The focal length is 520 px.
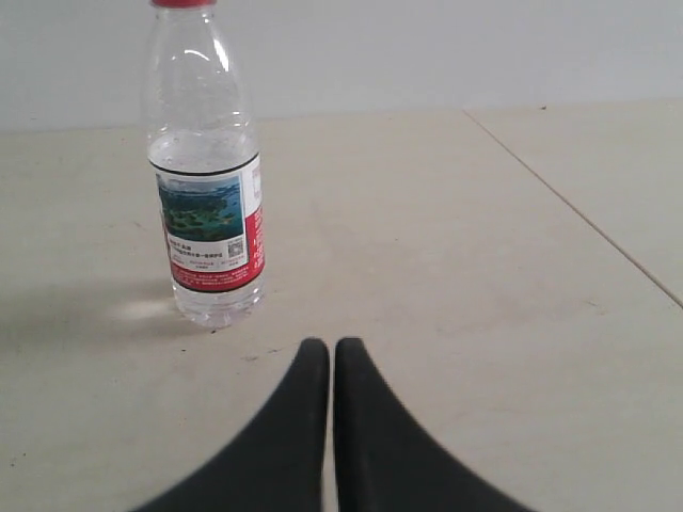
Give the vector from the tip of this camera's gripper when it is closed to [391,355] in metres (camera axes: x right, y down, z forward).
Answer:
(0.035, 0.050, 0.229)

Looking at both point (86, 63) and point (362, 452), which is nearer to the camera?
point (362, 452)

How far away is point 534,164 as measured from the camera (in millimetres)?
591

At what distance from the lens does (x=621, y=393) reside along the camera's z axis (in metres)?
0.33

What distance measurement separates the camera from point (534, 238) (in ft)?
1.53

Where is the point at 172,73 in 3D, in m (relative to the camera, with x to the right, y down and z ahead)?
(-0.088, -0.084, 0.279)

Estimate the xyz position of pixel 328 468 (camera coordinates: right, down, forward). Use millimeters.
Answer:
(-1, 31, 69)

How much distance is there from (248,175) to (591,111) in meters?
0.59

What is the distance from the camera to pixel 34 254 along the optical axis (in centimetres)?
43.4

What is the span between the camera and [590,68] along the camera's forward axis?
2.430 ft

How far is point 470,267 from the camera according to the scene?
16.97 inches

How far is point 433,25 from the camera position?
25.84 inches

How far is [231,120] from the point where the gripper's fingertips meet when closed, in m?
0.21

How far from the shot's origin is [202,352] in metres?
0.35

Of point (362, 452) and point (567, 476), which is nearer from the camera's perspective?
point (362, 452)

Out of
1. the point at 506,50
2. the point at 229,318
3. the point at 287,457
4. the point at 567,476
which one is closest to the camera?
the point at 287,457

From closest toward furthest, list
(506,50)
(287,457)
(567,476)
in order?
1. (287,457)
2. (567,476)
3. (506,50)

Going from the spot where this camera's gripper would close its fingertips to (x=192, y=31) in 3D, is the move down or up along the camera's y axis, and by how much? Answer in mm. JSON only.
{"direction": "up", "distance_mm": 136}

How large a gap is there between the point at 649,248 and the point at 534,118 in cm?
29.4

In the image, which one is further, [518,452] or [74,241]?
[74,241]

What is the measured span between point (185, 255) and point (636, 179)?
1.574ft

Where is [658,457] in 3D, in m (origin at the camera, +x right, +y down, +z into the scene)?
(0.176, 0.124, 0.293)

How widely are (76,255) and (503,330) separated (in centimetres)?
34.0

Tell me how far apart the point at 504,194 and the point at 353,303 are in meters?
0.23

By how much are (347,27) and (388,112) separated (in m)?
0.13

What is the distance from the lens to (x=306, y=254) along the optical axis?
442 millimetres

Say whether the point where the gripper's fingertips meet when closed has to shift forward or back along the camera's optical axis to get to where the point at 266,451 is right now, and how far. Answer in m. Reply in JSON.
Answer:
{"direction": "back", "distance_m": 0.047}
